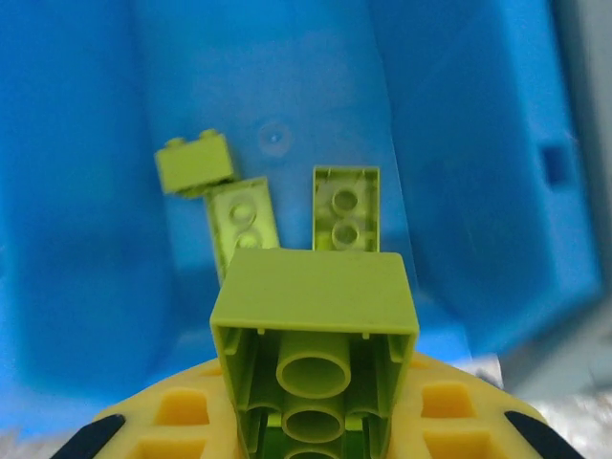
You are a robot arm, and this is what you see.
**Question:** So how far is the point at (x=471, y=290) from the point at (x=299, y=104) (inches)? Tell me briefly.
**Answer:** Estimated: 5.0 inches.

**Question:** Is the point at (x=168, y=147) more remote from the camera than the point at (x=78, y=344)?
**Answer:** Yes

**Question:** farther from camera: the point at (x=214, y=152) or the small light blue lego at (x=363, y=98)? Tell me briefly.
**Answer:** I don't see any small light blue lego in this image.

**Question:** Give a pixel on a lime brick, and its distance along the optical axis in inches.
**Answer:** (x=315, y=326), 2.1 inches

